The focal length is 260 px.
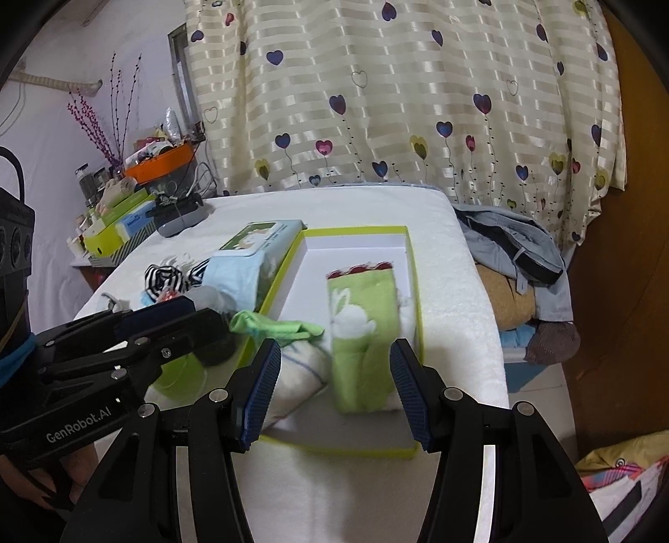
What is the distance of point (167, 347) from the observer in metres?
0.098

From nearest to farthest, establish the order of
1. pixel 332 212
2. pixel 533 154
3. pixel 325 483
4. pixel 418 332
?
pixel 325 483
pixel 418 332
pixel 332 212
pixel 533 154

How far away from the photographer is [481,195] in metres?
0.699

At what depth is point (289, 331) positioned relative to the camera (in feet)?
0.640

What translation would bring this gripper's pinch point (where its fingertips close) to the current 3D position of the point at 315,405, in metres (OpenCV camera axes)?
(-0.016, 0.068, 0.068)

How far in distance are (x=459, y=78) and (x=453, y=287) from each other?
626 millimetres

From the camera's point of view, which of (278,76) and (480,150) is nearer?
(278,76)

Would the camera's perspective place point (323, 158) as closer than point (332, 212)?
No

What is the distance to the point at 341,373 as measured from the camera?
18.2 cm

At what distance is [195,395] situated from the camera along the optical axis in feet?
0.679

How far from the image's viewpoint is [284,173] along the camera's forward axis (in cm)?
73.1

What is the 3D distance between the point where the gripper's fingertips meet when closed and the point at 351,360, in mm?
56

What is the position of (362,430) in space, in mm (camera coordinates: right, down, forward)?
(23, 117, 175)

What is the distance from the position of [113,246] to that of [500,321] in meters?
1.063

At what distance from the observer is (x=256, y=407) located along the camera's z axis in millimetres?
78

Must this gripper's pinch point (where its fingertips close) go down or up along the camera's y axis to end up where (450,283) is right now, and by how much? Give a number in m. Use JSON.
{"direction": "up", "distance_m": 0.032}

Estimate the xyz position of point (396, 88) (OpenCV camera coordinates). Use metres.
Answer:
(0.170, -0.518, 0.538)

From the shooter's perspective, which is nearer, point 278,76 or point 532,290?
point 532,290

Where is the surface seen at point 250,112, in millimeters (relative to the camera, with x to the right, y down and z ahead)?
(-245, -498, 621)

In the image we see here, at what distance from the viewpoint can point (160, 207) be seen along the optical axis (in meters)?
0.525

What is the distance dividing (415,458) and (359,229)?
28.9 centimetres

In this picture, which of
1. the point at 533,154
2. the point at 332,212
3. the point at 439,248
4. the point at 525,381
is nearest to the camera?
the point at 439,248

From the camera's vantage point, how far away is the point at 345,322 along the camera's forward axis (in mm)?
182

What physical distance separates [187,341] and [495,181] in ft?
2.873

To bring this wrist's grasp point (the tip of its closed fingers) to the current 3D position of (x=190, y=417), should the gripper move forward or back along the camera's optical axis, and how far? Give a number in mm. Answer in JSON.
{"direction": "back", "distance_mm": 67}

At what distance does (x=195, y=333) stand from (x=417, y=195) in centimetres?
48.8

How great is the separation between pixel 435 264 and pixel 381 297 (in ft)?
0.576
